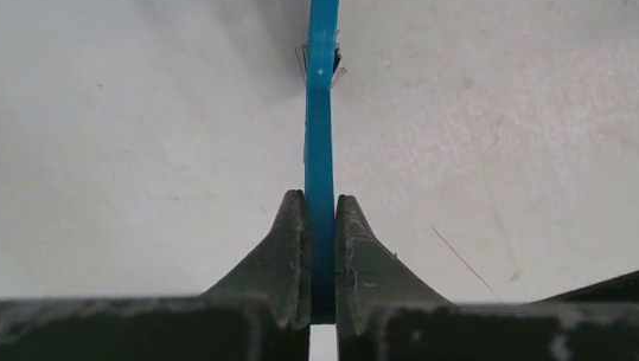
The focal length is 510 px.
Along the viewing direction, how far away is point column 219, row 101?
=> 0.264 m.
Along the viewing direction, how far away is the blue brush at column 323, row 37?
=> 0.154 m.
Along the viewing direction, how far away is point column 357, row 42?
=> 0.249 m.
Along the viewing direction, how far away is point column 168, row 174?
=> 0.284 m.
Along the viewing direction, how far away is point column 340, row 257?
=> 0.100 m.
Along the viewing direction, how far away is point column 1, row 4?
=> 0.247 m.
